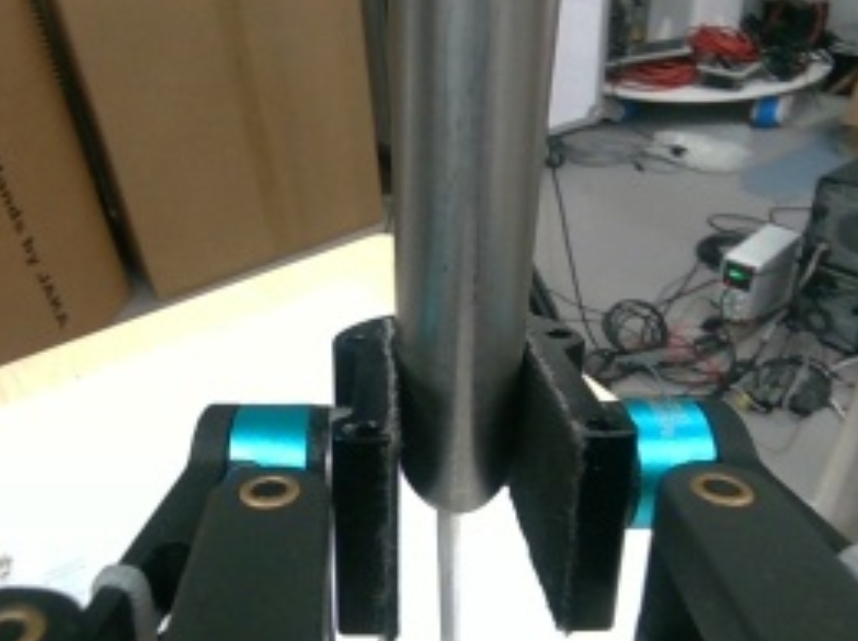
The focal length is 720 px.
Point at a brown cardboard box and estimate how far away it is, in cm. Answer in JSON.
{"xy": [215, 44], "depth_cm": 173.0}
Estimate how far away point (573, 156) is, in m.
2.517
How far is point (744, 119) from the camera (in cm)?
261.4
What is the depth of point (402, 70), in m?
0.079
